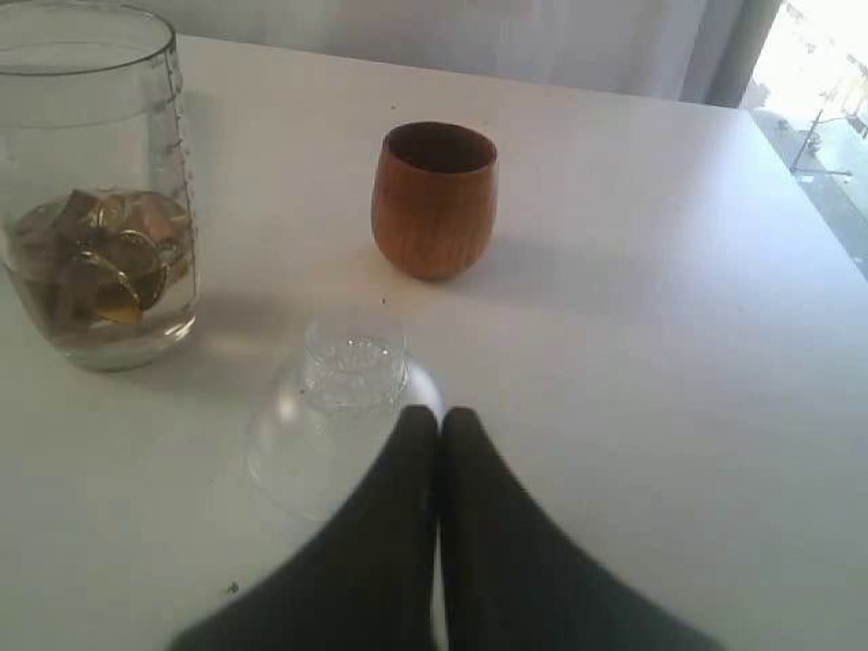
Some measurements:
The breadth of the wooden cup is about 74 mm.
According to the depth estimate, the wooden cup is 369 mm from the camera.
